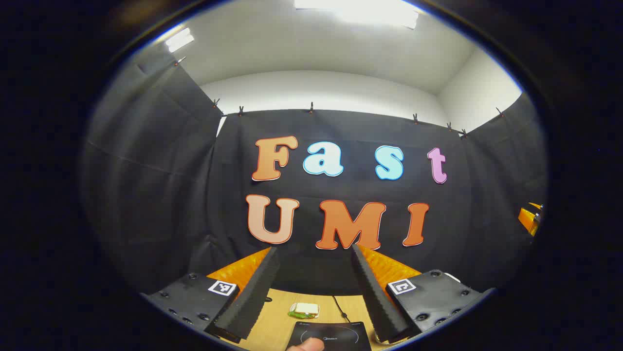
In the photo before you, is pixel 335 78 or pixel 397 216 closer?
pixel 397 216

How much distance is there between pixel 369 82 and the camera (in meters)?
1.404

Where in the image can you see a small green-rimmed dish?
(304, 310)

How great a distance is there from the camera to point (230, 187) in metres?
0.770

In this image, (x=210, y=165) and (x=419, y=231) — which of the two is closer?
(x=419, y=231)

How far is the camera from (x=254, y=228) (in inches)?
27.23

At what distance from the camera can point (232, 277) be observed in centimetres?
7.7

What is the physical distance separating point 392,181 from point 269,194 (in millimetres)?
588

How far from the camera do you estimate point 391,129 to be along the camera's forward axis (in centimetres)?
73.0

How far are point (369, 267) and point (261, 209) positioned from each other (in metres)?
0.678

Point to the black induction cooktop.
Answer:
(336, 335)

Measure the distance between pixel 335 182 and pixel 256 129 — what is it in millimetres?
555

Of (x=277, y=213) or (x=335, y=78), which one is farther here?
(x=335, y=78)

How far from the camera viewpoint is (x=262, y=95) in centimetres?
143.0

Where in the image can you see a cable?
[342,313]

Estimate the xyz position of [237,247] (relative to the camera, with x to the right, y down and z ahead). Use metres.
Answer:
(-0.407, 0.446, 0.717)

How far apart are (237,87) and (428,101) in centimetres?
241.7

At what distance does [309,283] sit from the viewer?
606 millimetres

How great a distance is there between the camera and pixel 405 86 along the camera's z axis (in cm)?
139.7

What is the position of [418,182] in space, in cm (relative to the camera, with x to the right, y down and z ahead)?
(54.0, 3.0, 64.3)

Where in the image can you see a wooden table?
(277, 324)
